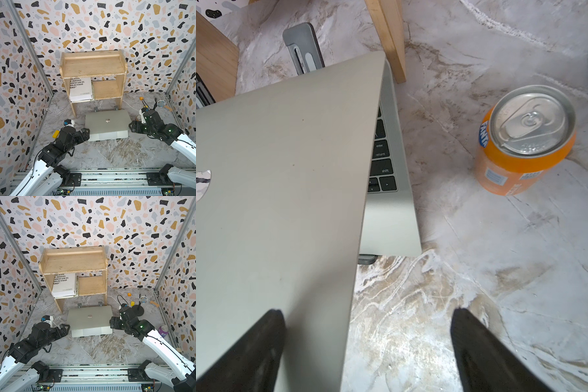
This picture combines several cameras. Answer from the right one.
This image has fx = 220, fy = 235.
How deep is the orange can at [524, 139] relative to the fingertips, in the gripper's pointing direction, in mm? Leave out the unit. 102
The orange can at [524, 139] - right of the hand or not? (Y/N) Y
